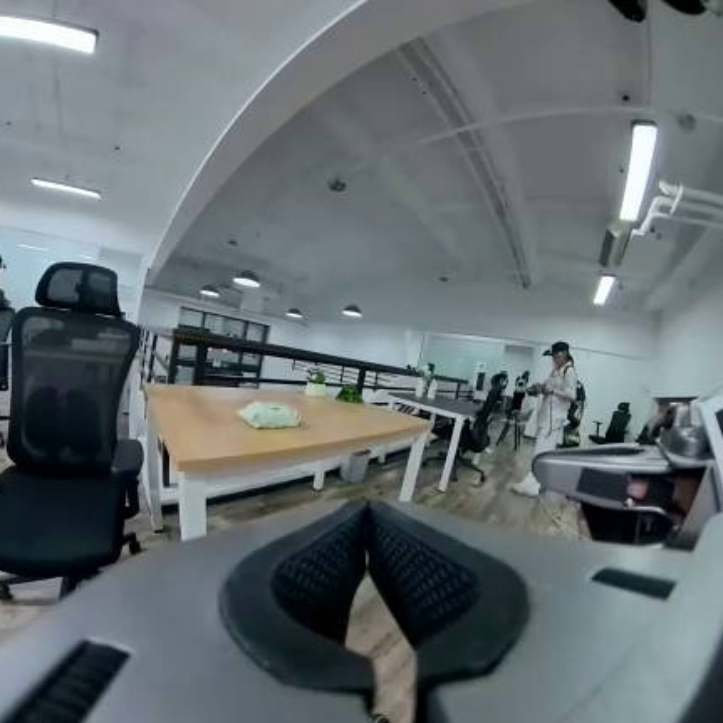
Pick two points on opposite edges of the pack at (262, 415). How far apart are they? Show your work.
Physical size ≈ 19.0 cm
Opposite edges: (239, 415), (299, 415)
Apparent size = 299 − 239 = 60 px
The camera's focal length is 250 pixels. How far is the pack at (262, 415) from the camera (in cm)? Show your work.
Depth = focal length × physical size ÷ apparent size = 250 × 19.0 ÷ 60 = 79.2 cm
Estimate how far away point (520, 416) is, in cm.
406.7
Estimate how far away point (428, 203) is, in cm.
335.5
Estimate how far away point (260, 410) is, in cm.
73.2
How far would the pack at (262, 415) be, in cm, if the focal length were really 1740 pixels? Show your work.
Depth = focal length × physical size ÷ apparent size = 1740 × 19.0 ÷ 60 = 551.0 cm
